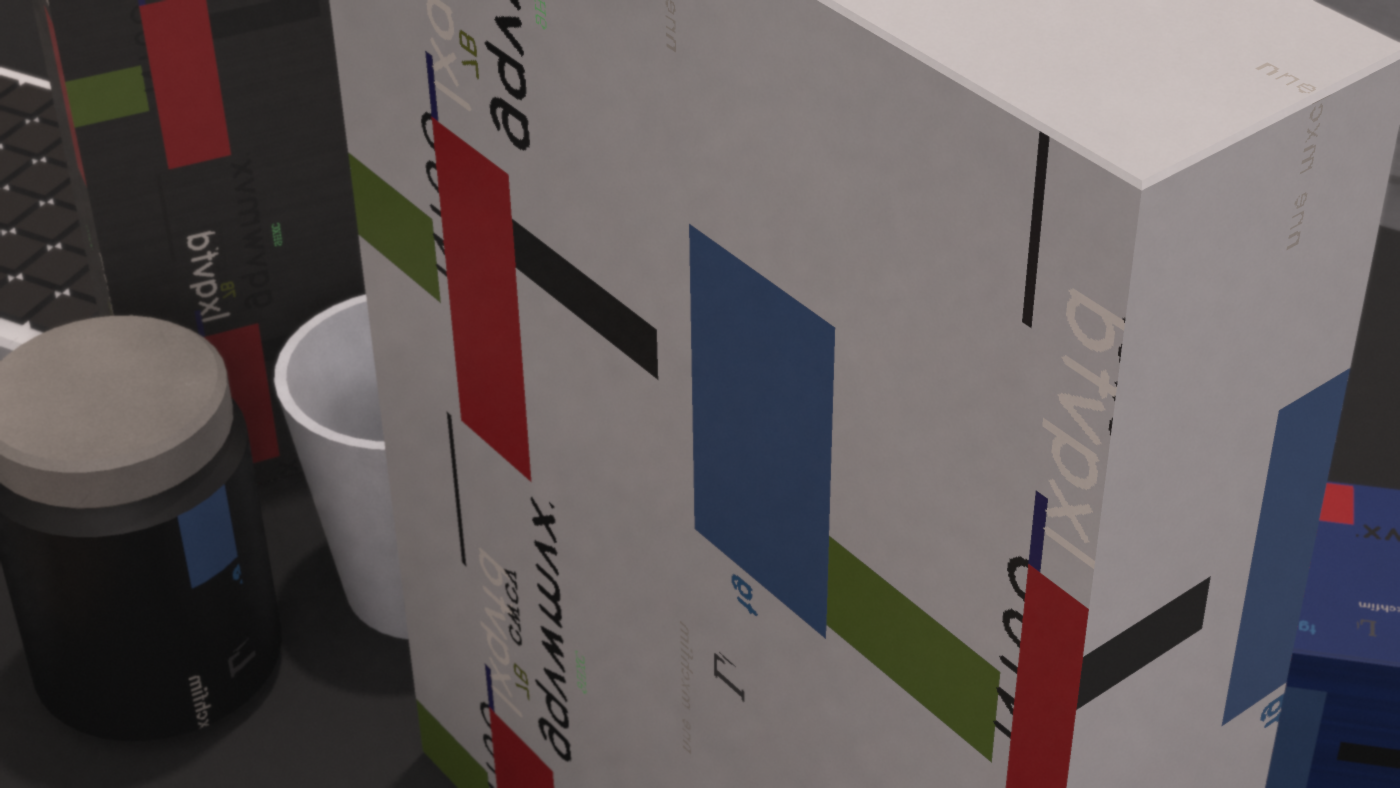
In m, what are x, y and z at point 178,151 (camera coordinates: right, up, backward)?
(-0.137, 0.064, -0.620)

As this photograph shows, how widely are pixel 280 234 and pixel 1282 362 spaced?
0.36 metres

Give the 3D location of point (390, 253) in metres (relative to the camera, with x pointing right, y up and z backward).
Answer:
(-0.066, 0.030, -0.501)

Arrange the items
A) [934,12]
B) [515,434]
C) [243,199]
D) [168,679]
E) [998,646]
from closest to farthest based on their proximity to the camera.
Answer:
[934,12], [998,646], [515,434], [168,679], [243,199]

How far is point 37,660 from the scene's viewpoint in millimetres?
604

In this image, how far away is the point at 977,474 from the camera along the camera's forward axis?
1.178 ft

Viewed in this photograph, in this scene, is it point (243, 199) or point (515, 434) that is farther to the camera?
point (243, 199)

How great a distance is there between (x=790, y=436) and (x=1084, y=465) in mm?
74

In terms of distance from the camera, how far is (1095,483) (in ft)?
1.10

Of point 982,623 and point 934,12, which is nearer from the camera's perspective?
point 934,12

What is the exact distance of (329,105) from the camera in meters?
0.63

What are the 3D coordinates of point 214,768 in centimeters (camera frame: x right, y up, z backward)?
(-12.5, -9.7, -60.9)

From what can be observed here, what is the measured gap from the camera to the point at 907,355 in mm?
361

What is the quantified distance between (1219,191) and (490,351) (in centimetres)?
20.1

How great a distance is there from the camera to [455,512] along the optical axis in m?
0.53

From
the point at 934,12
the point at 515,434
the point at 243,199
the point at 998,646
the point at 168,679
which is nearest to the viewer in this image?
the point at 934,12

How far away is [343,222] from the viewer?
65.4 centimetres

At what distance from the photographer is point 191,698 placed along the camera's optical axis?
0.60 meters

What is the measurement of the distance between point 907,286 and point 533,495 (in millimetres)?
158

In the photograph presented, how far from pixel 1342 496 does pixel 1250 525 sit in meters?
0.22

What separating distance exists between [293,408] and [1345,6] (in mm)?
1004

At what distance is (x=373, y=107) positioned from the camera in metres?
0.48
